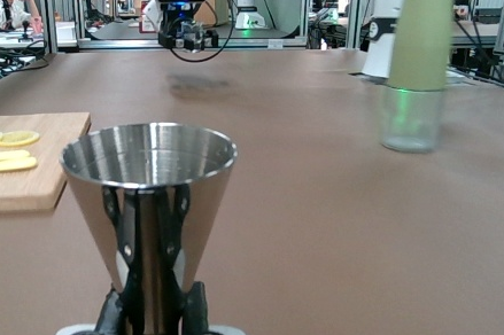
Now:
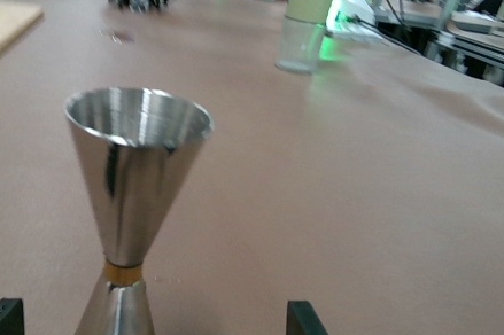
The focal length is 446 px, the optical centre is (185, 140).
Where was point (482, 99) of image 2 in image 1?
out of view
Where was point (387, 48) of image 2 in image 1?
[478, 90]
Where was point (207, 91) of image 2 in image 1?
[334, 213]
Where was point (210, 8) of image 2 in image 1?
[259, 72]
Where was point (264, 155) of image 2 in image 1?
out of view
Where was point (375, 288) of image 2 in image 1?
out of view
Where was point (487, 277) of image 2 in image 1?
out of view
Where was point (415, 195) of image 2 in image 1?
out of view
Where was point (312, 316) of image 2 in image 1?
on the gripper
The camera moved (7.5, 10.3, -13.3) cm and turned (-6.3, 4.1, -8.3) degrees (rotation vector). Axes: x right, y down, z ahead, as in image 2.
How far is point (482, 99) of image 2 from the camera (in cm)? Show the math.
Same point in image 1: out of view, so can't triangulate
Depth by eye ≈ 75.2 cm
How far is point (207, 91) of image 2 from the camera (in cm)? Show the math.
Same point in image 1: (334, 213)
Lens distortion: small
Corrected for the turn = (334, 213) rotated by (6.3, -4.1, 8.3) degrees = (289, 180)
Shift in y = 180 - 91 = 89 px
Pixels from centre = 180 - 140 = 40 px
Depth = (focal length × move down - pixels from centre × move ahead) / shift = (446 × 10.3 - 40 × (-13.3)) / 89 = (4593.8 - (-532)) / 89 = 5125.8 / 89 = 57.6 cm
